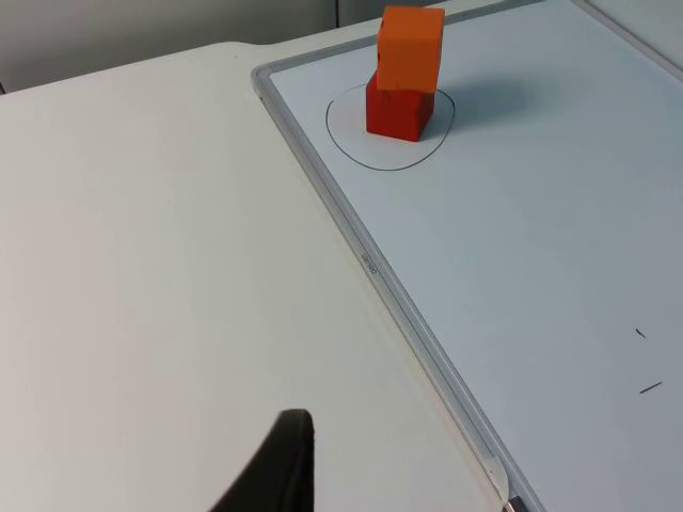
Tell me if the bare white worktop at column 140, row 244 is farther away than pixel column 561, row 54. -> No
What's the distance to pixel column 483, row 299 from the camera position? Tell me briefly. -> Approximately 479 mm.
How far is pixel column 179, row 301 beyond pixel column 407, row 468 as seen from the camera? Answer in a sentence. -> Pixel column 179, row 301 is 93 mm farther back.
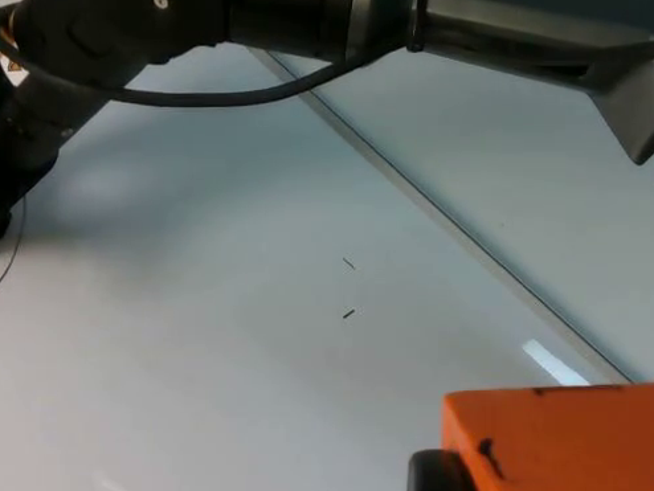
Tell me if the orange cube at column 622, row 462 is farther away than pixel column 380, row 299. -> No
What's the distance to pixel column 156, row 376 from the camera position? Tell me briefly. -> Approximately 486 mm.
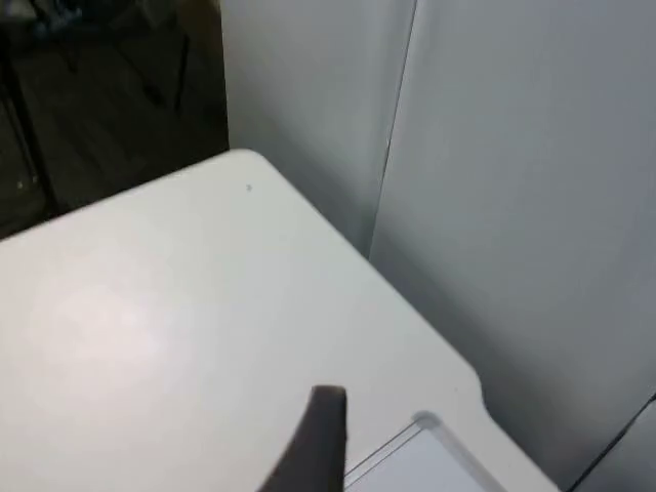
Tell me if pixel column 628, row 267 is farther away than the grey partition wall at column 513, row 205. -> No
What's the distance to pixel column 610, row 428 from the camera position? Tell me briefly. -> Approximately 644 mm.
